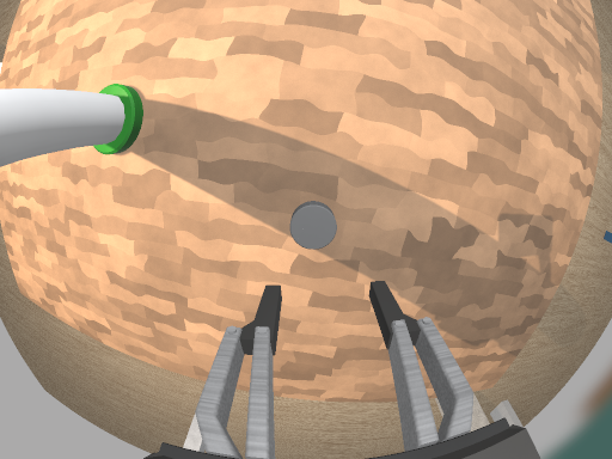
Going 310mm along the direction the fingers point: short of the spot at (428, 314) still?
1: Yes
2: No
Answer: 2
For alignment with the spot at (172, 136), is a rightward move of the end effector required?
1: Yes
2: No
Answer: 2
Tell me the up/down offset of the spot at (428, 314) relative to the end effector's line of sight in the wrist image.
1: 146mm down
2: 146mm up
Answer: 1
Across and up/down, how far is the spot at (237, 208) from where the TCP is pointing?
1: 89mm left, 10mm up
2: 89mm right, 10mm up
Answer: 1
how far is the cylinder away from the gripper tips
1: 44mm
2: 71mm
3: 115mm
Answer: 3
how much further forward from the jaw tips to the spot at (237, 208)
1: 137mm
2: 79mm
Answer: 1
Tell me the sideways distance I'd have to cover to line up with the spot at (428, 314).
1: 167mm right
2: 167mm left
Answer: 1
